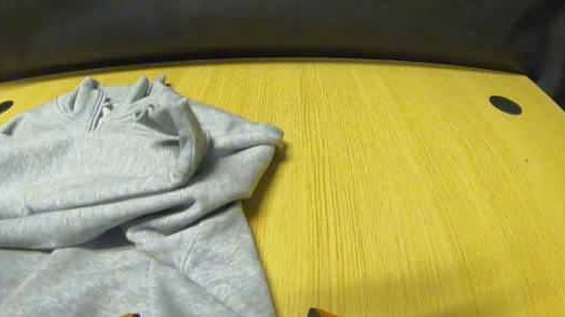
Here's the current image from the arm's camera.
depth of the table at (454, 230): 28.0 centimetres.
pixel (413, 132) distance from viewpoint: 40.2 centimetres.
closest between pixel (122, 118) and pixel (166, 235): Pixel (166, 235).
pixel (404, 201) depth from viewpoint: 31.0 centimetres.
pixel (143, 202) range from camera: 23.7 centimetres.
